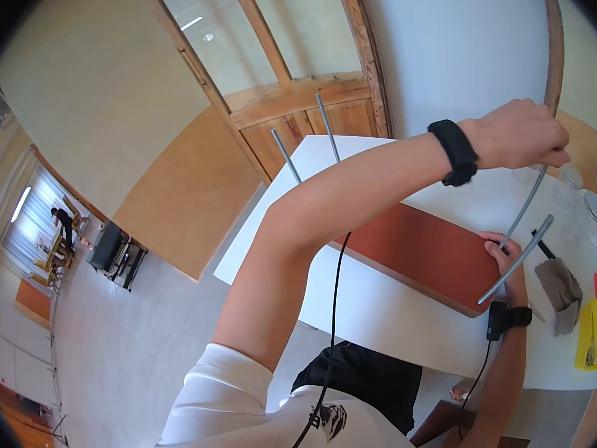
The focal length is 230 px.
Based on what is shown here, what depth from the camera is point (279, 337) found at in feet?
0.62

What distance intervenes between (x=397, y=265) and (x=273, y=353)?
293mm

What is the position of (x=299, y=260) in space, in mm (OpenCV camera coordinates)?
(1, 34, 215)

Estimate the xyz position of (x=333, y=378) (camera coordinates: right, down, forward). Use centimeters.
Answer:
(8.8, 39.6, 49.0)

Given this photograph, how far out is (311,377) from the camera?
51.3cm

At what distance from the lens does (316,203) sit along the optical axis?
212mm

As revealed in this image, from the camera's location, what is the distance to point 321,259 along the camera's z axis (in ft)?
1.53

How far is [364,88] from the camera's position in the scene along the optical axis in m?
0.87

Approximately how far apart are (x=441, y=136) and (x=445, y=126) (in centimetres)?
1.3

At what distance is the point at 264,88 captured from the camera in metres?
1.26

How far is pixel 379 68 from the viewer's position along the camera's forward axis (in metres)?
0.83

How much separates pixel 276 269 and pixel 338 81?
38.55 inches

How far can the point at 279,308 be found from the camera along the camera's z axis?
18.8cm

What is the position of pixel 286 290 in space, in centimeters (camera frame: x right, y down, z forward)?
(-1.1, 5.8, 19.6)

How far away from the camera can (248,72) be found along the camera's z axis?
1169 millimetres
